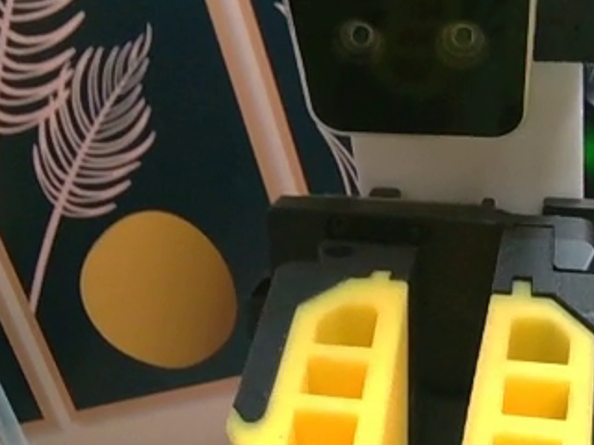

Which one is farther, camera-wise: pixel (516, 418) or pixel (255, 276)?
pixel (255, 276)
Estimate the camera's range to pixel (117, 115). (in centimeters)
80 cm
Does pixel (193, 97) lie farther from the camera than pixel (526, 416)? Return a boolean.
true
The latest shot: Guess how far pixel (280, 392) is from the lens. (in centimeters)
12 cm
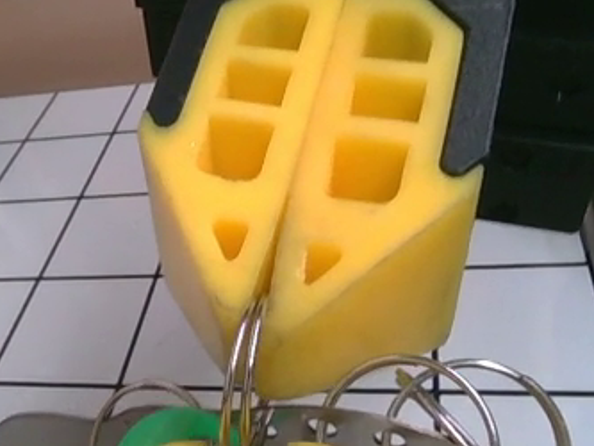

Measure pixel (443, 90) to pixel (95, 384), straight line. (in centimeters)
40 cm
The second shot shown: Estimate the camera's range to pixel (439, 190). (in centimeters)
10 cm
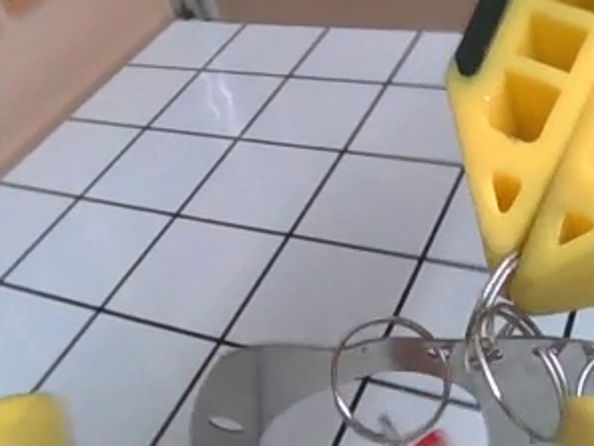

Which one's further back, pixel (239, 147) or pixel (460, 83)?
pixel (239, 147)
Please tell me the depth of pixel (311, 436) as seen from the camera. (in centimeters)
44 cm
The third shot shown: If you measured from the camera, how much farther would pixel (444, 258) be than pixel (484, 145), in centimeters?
39 cm
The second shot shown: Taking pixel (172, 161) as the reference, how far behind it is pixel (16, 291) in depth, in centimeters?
43 cm
